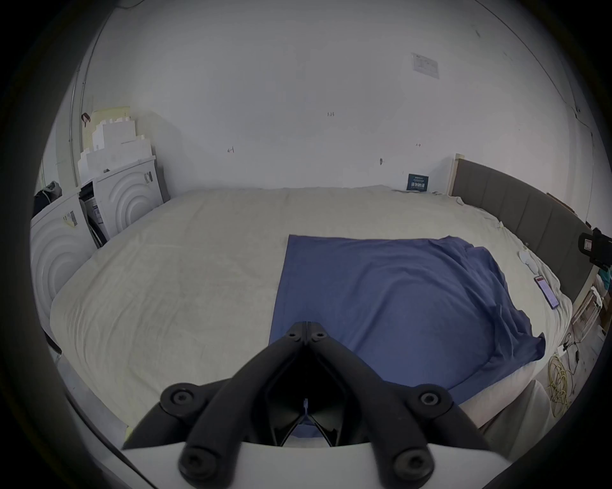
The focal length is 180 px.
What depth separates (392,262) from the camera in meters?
0.420

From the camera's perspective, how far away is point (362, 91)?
2.612 feet

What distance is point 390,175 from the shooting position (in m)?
1.078

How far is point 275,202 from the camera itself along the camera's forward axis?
0.794 m

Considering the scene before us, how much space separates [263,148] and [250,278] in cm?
93.7

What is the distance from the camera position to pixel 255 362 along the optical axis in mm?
66

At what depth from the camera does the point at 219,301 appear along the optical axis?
32.7 cm

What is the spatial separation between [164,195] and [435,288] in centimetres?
175.9

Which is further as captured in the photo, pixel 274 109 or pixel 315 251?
pixel 274 109

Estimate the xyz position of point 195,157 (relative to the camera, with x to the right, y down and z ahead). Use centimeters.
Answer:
(-77.9, -61.9, 101.6)

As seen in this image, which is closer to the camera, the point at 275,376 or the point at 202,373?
the point at 275,376

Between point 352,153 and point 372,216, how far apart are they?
0.590 m

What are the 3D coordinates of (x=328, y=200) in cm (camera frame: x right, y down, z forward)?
(10.1, -20.7, 81.6)

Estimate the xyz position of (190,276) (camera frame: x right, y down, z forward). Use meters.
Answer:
(-0.284, 0.077, 0.380)

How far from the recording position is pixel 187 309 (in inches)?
11.84

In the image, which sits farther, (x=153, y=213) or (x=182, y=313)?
(x=153, y=213)

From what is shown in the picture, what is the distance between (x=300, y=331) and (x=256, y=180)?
1.175 meters

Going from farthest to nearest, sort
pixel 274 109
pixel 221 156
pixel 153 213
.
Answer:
1. pixel 221 156
2. pixel 274 109
3. pixel 153 213

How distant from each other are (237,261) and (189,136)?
113.7cm

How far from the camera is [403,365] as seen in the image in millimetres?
217

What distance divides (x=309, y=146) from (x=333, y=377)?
1.150 m

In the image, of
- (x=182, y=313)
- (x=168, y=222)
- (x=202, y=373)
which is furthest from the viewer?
(x=168, y=222)

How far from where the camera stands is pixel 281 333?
0.276m
